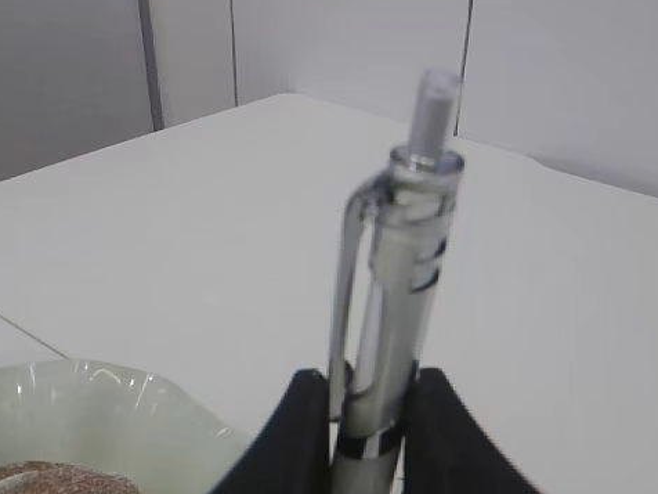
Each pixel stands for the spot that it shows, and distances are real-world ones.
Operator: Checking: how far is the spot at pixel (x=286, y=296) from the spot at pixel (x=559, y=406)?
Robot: About 23.3cm.
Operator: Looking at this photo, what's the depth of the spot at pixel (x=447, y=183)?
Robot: About 8.8cm.
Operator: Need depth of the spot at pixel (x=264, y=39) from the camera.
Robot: About 106.7cm.
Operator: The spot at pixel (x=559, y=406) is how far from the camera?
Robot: About 45.7cm.
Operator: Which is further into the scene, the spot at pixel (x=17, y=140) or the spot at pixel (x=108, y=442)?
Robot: The spot at pixel (x=17, y=140).
